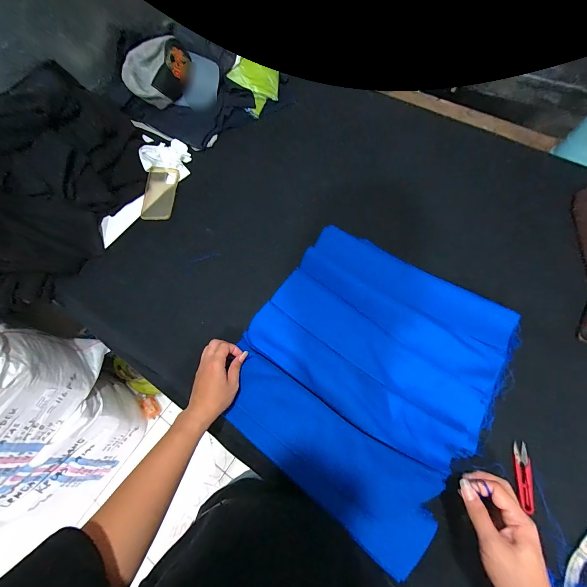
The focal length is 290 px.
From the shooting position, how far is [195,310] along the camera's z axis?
822mm

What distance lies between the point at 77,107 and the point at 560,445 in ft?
4.092

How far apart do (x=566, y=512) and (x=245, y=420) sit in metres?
0.545

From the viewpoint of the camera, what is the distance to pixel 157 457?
1.334ft

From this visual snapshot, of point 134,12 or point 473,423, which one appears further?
point 134,12

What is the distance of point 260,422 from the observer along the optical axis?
54.7 centimetres

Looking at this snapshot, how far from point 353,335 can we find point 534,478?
1.221 ft

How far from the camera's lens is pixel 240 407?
1.792ft

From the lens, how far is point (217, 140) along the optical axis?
860 mm

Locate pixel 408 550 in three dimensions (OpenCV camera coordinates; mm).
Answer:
(175, 391, 437)

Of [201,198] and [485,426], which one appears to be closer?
[485,426]

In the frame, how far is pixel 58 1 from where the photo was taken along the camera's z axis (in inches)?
27.42

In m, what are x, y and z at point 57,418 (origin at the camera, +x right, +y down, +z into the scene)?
(-0.715, 0.377, 0.870)

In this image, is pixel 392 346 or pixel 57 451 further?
pixel 57 451

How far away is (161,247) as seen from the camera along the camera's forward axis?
2.531 feet

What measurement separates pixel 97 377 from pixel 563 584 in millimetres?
1211

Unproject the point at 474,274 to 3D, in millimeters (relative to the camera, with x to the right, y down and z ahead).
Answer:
(494, -53, 784)

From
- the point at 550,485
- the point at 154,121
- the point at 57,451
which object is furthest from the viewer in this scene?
the point at 57,451

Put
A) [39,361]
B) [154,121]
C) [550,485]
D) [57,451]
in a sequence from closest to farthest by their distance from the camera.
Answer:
1. [550,485]
2. [39,361]
3. [154,121]
4. [57,451]

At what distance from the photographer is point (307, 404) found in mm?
557

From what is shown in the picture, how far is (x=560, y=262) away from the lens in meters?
0.663

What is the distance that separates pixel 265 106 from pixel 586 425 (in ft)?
3.534

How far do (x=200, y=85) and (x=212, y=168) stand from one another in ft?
0.706
